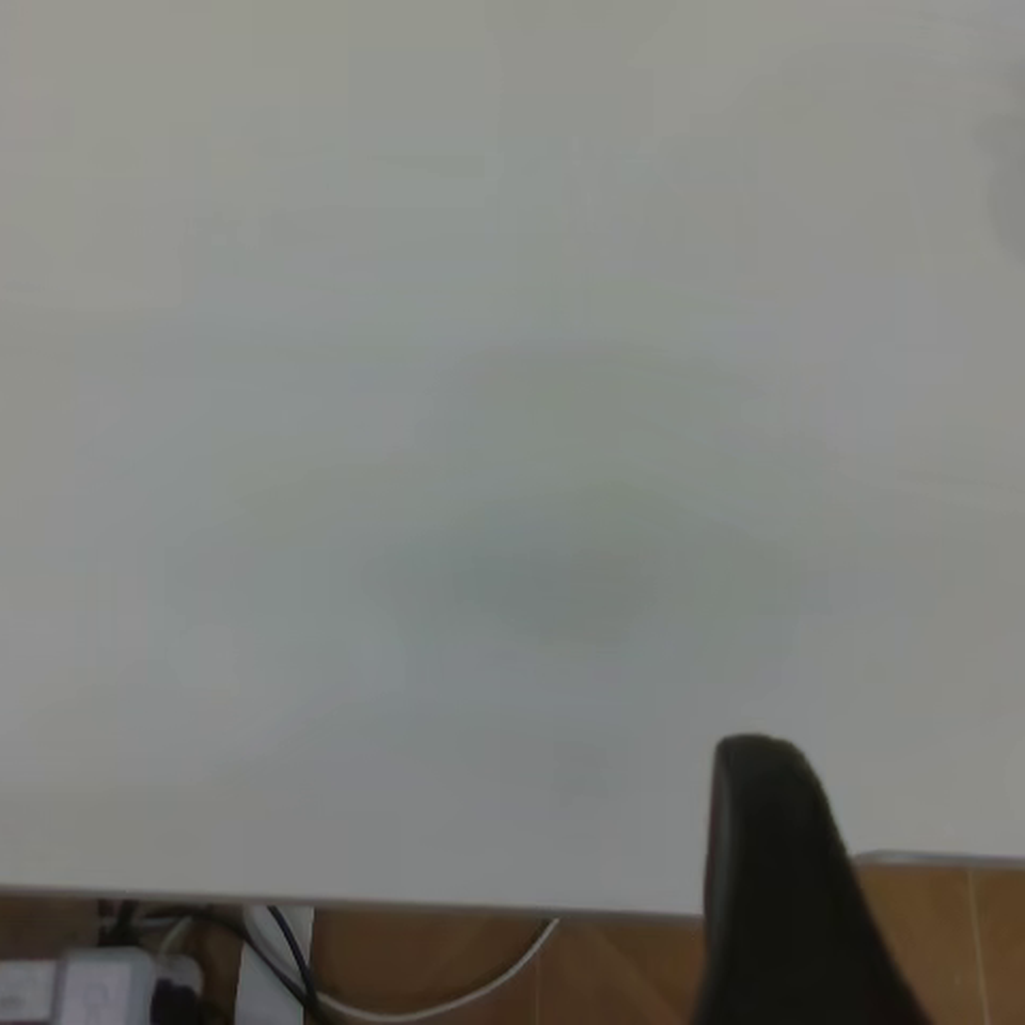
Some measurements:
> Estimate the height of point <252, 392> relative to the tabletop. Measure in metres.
0.000 m
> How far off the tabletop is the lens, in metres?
0.464 m
